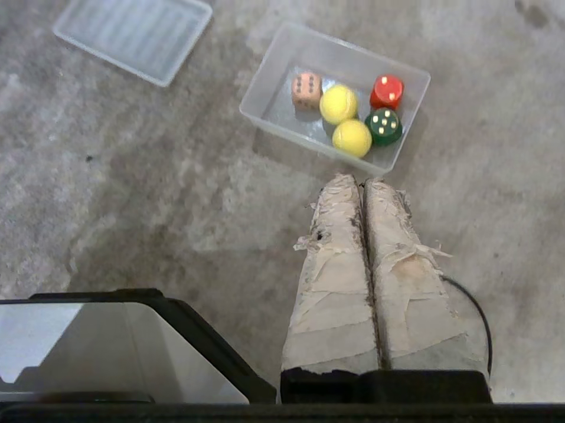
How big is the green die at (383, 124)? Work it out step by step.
Actual size ≈ 6.0 cm
Edges: (377, 109), (391, 143)
Size in pixels = √((391 - 377)² + (143 - 109)²) = 37 px
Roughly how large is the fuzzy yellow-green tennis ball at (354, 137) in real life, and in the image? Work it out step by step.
Actual size ≈ 6.3 cm
Edges: (335, 129), (370, 144)
Size in pixels = √((370 - 335)² + (144 - 129)²) = 38 px
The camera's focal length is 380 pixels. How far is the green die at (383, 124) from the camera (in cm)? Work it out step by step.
Depth = focal length · actual size / size in pixels = 380 · 6.0 / 37 = 61.6 cm
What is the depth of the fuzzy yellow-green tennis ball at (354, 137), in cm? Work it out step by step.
Depth = focal length · actual size / size in pixels = 380 · 6.3 / 38 = 63.0 cm
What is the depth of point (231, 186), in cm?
66.0
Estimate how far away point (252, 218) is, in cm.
64.9
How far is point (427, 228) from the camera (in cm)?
62.7
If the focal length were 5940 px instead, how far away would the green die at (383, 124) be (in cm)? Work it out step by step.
Depth = focal length · actual size / size in pixels = 5940 · 6.0 / 37 = 963.2 cm
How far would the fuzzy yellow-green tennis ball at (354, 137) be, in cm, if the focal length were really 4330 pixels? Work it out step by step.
Depth = focal length · actual size / size in pixels = 4330 · 6.3 / 38 = 717.9 cm
